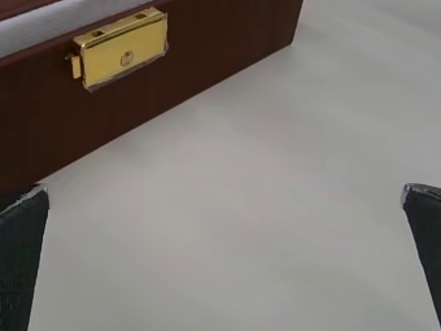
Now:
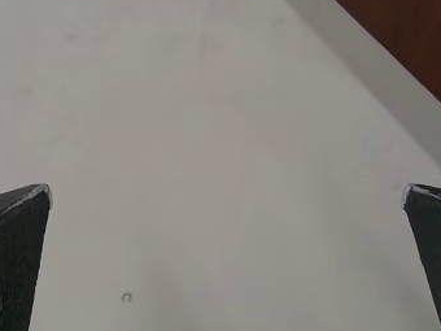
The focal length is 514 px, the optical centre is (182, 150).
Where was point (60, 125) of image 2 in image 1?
out of view
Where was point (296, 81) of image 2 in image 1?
out of view
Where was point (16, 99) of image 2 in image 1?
out of view
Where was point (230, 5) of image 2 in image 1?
out of view
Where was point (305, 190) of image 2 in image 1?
out of view
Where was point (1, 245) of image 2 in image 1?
on the gripper
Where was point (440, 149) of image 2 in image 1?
out of view
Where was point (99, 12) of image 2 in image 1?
out of view
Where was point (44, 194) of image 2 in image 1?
on the gripper
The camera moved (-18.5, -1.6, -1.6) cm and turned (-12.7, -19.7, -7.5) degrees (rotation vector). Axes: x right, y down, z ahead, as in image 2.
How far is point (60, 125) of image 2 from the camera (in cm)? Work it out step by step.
Same point in image 1: out of view, so can't triangulate
Estimated depth ≈ 21.8 cm
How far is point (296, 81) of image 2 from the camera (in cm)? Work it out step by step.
Same point in image 1: out of view, so can't triangulate
Estimated depth ≈ 22.0 cm
